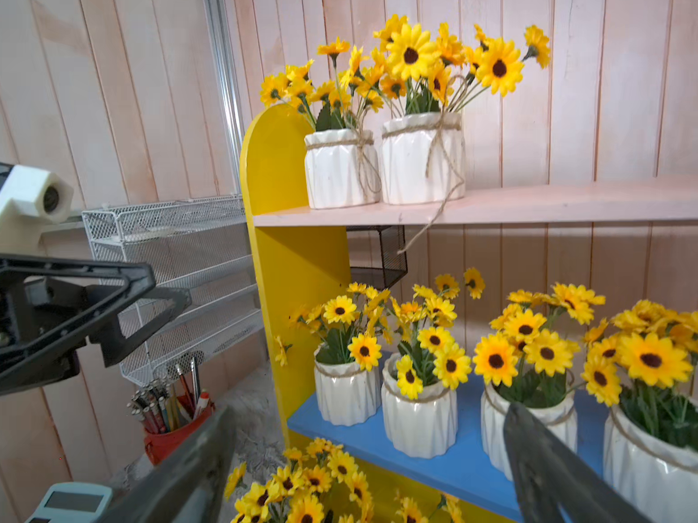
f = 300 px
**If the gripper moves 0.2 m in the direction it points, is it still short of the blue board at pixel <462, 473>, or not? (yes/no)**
no

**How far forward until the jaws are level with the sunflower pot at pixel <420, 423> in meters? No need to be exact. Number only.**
0.16

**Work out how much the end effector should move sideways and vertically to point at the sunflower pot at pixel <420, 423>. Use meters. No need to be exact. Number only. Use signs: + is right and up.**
(+0.05, -0.23)

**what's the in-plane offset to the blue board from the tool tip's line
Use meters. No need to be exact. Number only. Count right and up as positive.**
(+0.10, -0.26)

